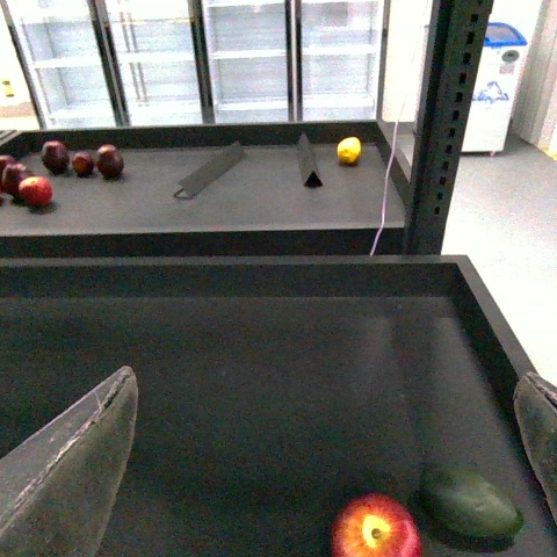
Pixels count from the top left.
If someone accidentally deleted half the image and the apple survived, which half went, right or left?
left
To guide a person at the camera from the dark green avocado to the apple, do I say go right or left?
left
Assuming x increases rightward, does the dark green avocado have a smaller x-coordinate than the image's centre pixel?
no
